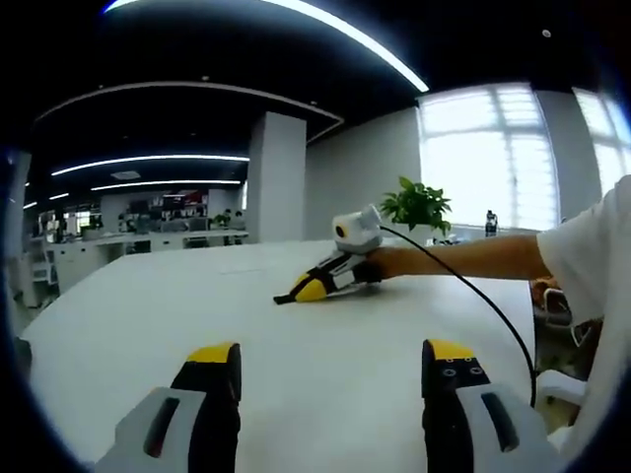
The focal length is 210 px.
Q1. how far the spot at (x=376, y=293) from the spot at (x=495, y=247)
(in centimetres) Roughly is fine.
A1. 22

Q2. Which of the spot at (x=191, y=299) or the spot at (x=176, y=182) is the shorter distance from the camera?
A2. spot at (x=191, y=299)

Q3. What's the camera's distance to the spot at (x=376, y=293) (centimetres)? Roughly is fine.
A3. 36

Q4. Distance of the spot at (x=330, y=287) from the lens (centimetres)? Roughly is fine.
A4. 33

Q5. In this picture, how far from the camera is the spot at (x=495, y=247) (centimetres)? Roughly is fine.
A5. 23

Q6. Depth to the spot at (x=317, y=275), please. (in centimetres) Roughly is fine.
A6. 34

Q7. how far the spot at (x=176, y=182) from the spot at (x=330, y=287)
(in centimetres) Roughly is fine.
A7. 536

